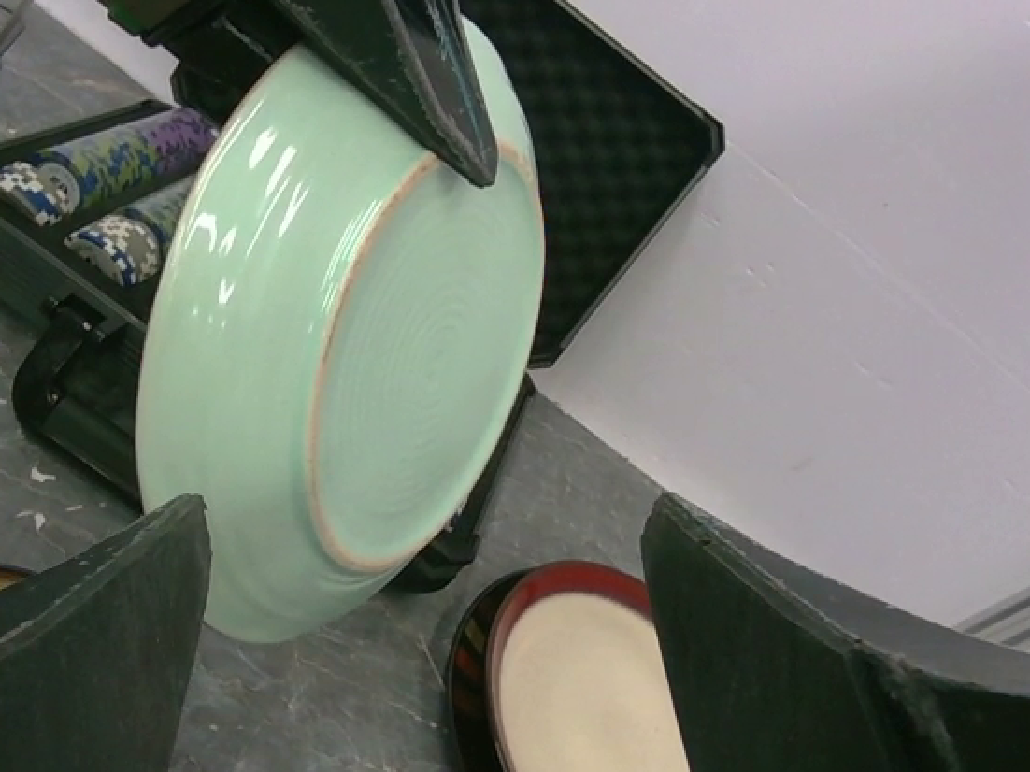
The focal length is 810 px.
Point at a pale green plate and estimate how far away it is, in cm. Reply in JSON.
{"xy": [337, 344], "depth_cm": 18.5}
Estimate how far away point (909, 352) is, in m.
0.601
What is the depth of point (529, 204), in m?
0.258
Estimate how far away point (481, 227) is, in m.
0.237
